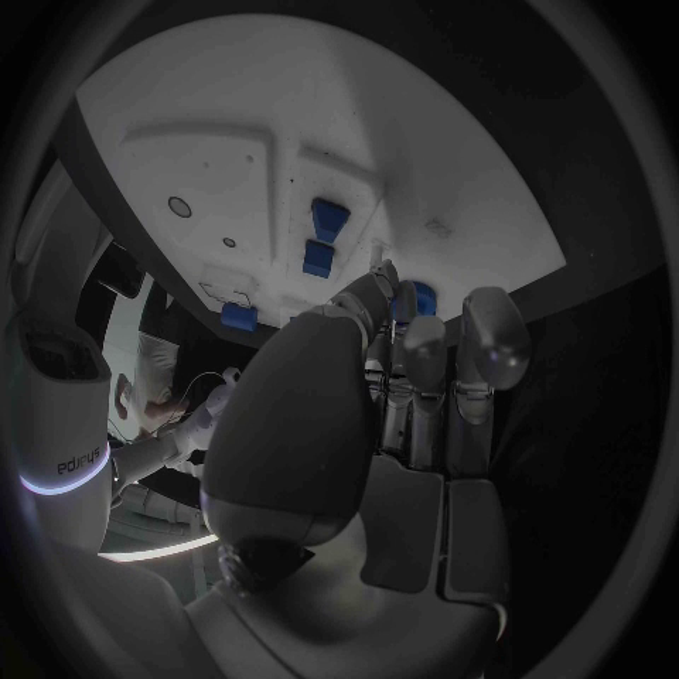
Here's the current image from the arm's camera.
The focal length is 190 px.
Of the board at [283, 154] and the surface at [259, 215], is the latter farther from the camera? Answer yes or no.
Yes
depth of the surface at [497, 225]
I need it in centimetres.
Roughly 9.7 cm
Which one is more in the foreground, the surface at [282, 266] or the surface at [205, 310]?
The surface at [282, 266]
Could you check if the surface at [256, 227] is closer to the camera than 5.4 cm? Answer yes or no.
No
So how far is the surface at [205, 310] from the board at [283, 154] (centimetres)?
Roughly 45.1 cm
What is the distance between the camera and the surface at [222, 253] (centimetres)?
Roughly 16.7 cm
